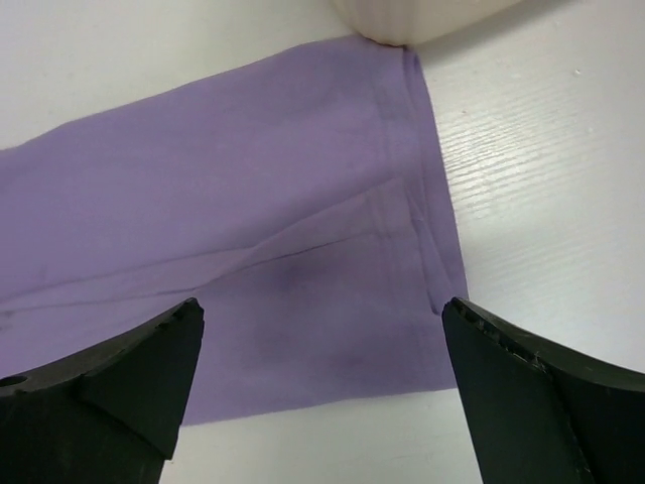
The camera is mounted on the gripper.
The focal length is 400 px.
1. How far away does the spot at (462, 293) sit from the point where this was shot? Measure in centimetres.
Approx. 22.9 centimetres.
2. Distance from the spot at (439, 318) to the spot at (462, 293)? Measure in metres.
Approx. 0.019 metres.
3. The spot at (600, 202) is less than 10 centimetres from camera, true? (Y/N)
N.
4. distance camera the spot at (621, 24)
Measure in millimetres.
Approx. 200 millimetres.
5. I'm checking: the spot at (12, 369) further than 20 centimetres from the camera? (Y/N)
Y.
